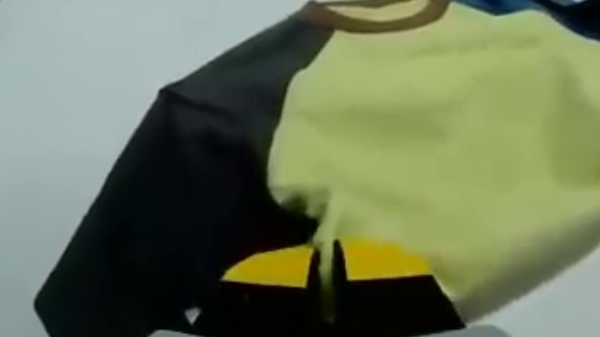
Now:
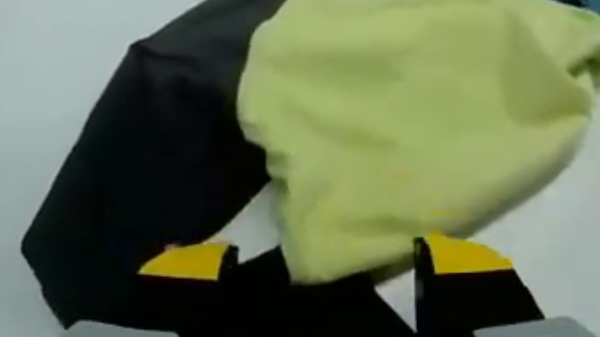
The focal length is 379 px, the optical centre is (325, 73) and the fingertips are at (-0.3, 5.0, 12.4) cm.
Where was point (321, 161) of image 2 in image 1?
[355, 228]
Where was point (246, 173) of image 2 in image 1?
[276, 236]
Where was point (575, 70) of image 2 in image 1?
out of view
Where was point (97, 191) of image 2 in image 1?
[118, 247]
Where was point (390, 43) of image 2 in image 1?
[433, 93]
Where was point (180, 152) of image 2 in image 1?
[208, 210]
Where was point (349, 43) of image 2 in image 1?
[390, 96]
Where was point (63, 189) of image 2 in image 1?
[83, 242]
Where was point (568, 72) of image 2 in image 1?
out of view
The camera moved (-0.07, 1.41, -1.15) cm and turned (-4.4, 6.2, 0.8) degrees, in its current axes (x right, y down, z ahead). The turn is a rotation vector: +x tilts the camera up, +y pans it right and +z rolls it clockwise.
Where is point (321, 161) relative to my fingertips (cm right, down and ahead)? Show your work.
Match in image 1: (355, 228)
Lens distortion: too large to triangulate
Estimated depth ≈ 17.0 cm
Right of the camera = (x − centre x) × depth / focal length = (321 − 325) × 17.0 / 379 = -0.2 cm
Down from the camera = (y − centre y) × depth / focal length = (161 − 73) × 17.0 / 379 = 3.9 cm
From the fingertips = (right, down, depth) − fingertips = (-0.2, 3.9, 17.0) − (-0.3, 5.0, 12.4) = (0.1, -1.1, 4.6) cm
Between the fingers? no
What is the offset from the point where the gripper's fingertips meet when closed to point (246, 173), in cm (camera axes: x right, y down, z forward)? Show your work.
Match in image 1: (276, 236)
Lens distortion: too large to triangulate
Estimated depth ≈ 17.3 cm
Right of the camera ≈ -3.8 cm
Down from the camera ≈ 4.8 cm
From the fingertips = (right, down, depth) − fingertips = (-3.8, 4.8, 17.3) − (-0.3, 5.0, 12.4) = (-3.5, -0.2, 4.9) cm
Between the fingers? no
